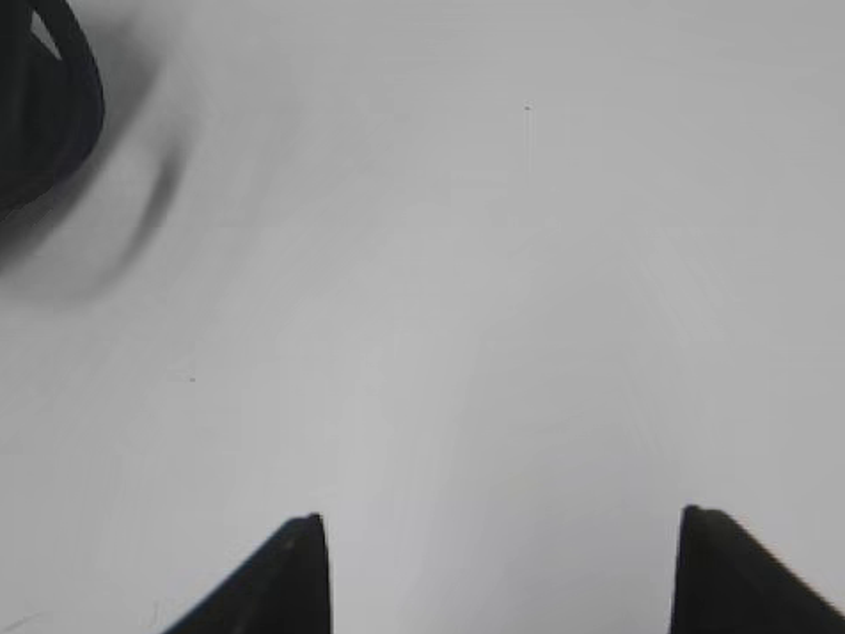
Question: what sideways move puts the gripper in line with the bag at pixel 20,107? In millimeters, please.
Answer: Maybe 213 millimetres to the left.

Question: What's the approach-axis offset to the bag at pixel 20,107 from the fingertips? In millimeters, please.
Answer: Around 323 millimetres to go.

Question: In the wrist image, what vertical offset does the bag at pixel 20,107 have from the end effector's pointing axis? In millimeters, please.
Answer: It's 27 millimetres up.

